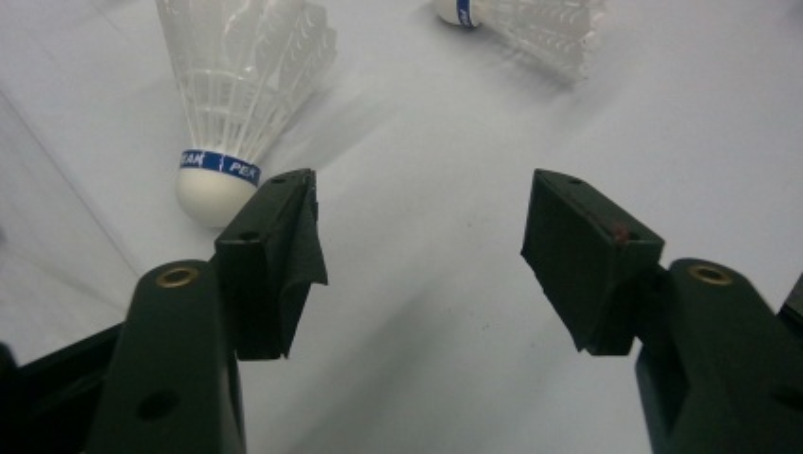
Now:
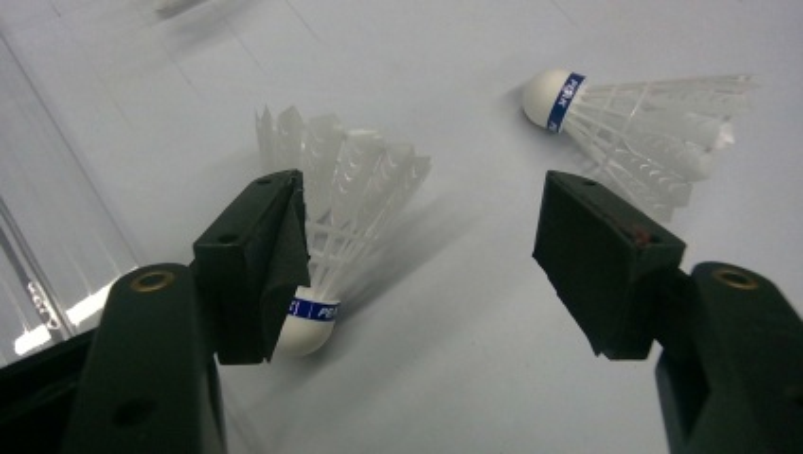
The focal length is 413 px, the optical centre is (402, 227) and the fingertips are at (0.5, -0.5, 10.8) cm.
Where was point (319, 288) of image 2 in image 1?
[229, 142]
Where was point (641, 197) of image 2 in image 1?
[552, 64]
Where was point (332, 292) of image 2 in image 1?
[245, 150]
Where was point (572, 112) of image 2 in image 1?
[476, 2]
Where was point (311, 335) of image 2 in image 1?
[230, 195]
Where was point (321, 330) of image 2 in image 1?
[240, 189]
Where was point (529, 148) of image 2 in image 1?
[447, 45]
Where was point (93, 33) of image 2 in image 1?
out of view
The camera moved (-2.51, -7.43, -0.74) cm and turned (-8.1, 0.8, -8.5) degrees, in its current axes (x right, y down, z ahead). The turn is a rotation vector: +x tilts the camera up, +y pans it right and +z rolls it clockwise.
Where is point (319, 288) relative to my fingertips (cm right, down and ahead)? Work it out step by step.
Same point in image 1: (229, 142)
Lens distortion: small
Without the rotation = (229, 142) rotated by (8.1, -0.8, 8.5) degrees = (234, 51)
Parallax in y = 51 - 288 = -237 px
Pixels from centre = 51 - 227 = -176 px
Depth = (focal length * move down - pixels from centre * move ahead) / parallax = (413 * (-7.43) - (-176) * (-0.74)) / (-237) = (-3068.59 - 130.24) / (-237) = -3198.83 / (-237) = 13.5 cm
Right of the camera = (x - centre x) * depth / focal length = (319 - 402) * 13.5 / 413 = -2.7 cm
Down from the camera = (y - centre y) * depth / focal length = (288 - 227) * 13.5 / 413 = 2.0 cm
Offset = (right, down, depth) - fingertips = (-2.7, 2.0, 13.5) - (0.5, -0.5, 10.8) = (-3.2, 2.5, 2.7) cm
Is that point where the fingertips would close? no
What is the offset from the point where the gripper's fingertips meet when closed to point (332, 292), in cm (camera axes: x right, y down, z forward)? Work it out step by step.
Same point in image 1: (245, 150)
Lens distortion: small
Without the rotation = (245, 150) rotated by (8.1, -0.8, 8.5) degrees = (250, 63)
Parallax in y = 63 - 292 = -229 px
Pixels from centre = 63 - 227 = -164 px
Depth = (focal length * move down - pixels from centre * move ahead) / parallax = (413 * (-7.43) - (-164) * (-0.74)) / (-229) = (-3068.59 - 121.36) / (-229) = -3189.95 / (-229) = 13.9 cm
Right of the camera = (x - centre x) * depth / focal length = (332 - 402) * 13.9 / 413 = -2.4 cm
Down from the camera = (y - centre y) * depth / focal length = (292 - 227) * 13.9 / 413 = 2.2 cm
Offset = (right, down, depth) - fingertips = (-2.4, 2.2, 13.9) - (0.5, -0.5, 10.8) = (-2.9, 2.7, 3.1) cm
Is that point where the fingertips would close? no
